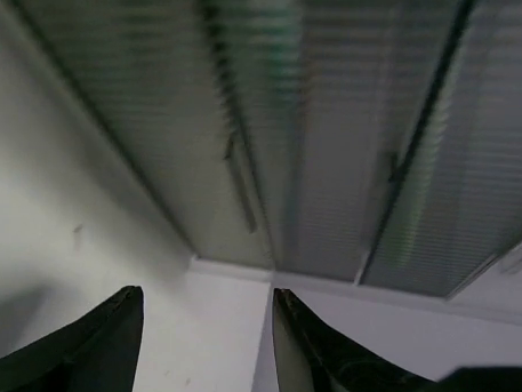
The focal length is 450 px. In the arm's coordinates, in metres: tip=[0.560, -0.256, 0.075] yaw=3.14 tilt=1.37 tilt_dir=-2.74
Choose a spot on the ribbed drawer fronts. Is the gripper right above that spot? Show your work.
Ribbed drawer fronts: at (322, 117)
Spot straight below the gripper: (56, 277)
Gap right in the image ≈ 0.012 m
Gap up in the image ≈ 0.058 m
Image right, in the arm's axes = (cos(yaw), sin(yaw)) = (cos(3.14), sin(3.14)) = (-1.000, 0.002)
Image up, in the arm's axes = (-sin(yaw), cos(yaw)) = (-0.002, -1.000)
Move = gap right × image right + gap up × image up = 0.012 × (-1.000, 0.002) + 0.058 × (-0.002, -1.000) = (-0.012, -0.058) m
New position = tip + move = (0.560, -0.256) + (-0.012, -0.058) = (0.548, -0.314) m
Length of the move = √((-0.012)² + (-0.058)²) = 0.059 m
Lined up (within 0.02 m)? 0.059 ≥ 0.02, so no
